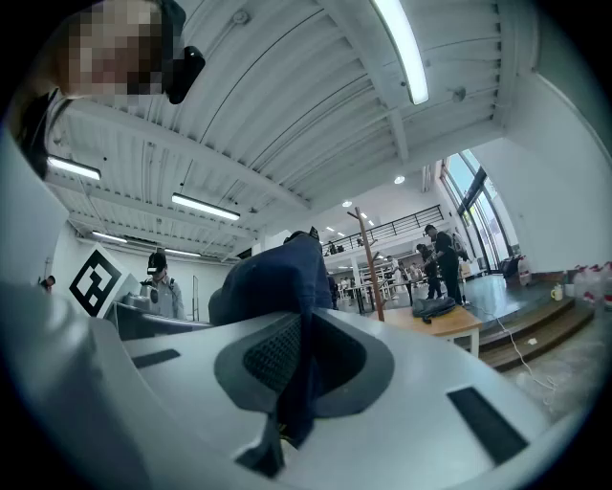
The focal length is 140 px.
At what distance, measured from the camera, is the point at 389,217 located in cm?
702.8

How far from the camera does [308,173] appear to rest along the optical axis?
7.203 feet

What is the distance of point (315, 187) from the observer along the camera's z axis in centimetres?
253.3

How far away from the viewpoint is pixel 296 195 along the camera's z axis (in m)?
2.674

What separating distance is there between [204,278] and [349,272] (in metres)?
7.705

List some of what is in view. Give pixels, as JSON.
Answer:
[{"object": "cap", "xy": [272, 282]}]

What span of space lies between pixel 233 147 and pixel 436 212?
814.5 centimetres

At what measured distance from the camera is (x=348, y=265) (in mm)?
8649

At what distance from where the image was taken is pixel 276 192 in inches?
91.86

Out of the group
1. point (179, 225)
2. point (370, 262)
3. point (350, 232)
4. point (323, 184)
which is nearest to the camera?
point (370, 262)

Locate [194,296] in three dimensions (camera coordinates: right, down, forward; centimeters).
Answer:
(-291.3, 141.2, 304.1)

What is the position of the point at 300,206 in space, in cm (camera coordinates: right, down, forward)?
(-13.4, -68.4, 275.7)

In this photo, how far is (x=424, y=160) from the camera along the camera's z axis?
1641mm

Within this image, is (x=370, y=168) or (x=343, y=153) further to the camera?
(x=370, y=168)

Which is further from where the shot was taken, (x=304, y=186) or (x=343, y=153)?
(x=304, y=186)

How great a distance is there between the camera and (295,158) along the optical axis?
1.880 metres

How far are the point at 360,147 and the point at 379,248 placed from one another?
6.315 metres

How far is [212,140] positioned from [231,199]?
1.274 m
